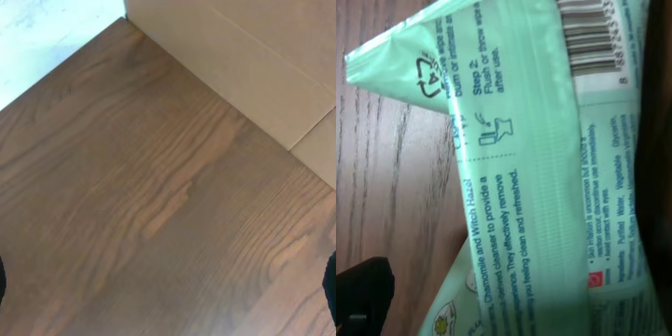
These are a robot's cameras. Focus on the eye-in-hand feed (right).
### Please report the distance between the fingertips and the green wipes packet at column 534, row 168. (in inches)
The green wipes packet at column 534, row 168 is 1.8in away.

